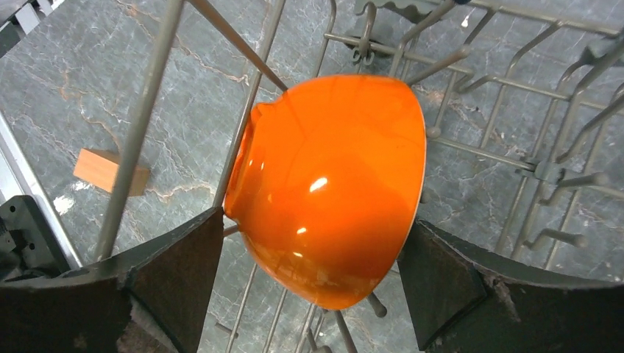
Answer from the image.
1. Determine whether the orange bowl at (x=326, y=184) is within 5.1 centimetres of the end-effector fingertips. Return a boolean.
True
